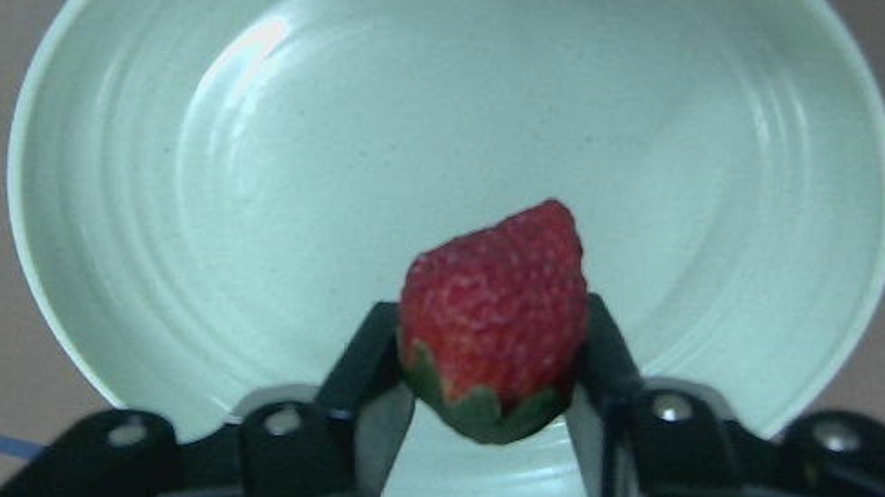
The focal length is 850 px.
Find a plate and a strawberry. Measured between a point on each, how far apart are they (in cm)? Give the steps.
Plate: pixel (366, 48), depth: about 18.6 cm
Strawberry: pixel (492, 306), depth: about 12.8 cm
Difference across the image: about 5.0 cm
Depth difference = 18.6 - 12.8 = 5.8 cm
Distance = sqrt(difference across the image^2 + depth difference^2) = sqrt(5.0^2 + 5.8^2) = 7.7 cm
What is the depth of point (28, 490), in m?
0.096
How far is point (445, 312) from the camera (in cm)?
13.0
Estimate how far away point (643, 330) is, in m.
0.227
